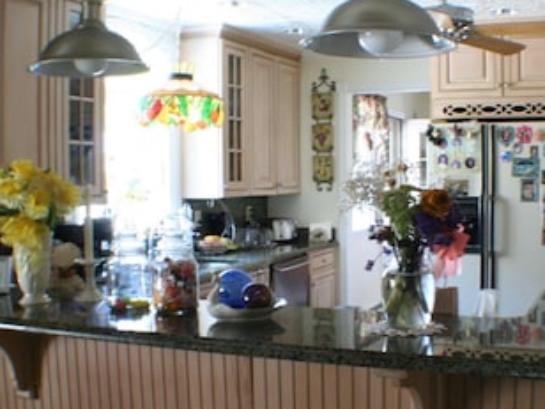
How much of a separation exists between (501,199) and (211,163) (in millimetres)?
1833

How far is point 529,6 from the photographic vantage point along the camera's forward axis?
3.89m

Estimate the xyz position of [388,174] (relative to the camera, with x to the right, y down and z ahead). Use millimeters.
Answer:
(308, -80, 1827)

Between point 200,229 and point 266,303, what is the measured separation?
9.67 ft

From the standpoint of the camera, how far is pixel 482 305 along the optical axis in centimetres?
253

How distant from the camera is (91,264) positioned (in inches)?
86.4

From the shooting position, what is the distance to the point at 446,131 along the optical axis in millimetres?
4272

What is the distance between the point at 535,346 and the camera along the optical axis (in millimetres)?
1442

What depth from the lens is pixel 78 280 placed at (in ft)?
7.85

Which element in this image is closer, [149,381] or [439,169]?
[149,381]

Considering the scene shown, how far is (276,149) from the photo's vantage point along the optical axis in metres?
5.11

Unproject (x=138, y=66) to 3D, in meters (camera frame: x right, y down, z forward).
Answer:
(-0.40, -0.42, 2.20)

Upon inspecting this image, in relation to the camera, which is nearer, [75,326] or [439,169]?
[75,326]

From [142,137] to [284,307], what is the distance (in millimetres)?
2584

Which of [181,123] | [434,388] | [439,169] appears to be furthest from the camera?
[439,169]

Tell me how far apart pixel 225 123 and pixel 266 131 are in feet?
1.61

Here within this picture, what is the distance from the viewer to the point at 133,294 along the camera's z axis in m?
2.12

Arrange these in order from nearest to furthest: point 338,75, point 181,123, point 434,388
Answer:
point 434,388 → point 181,123 → point 338,75

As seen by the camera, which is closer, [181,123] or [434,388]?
[434,388]

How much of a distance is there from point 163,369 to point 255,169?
299cm

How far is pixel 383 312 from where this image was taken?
1786 millimetres

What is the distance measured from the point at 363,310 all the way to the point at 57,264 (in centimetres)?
102

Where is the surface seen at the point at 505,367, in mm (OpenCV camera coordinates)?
(461, 324, 1331)
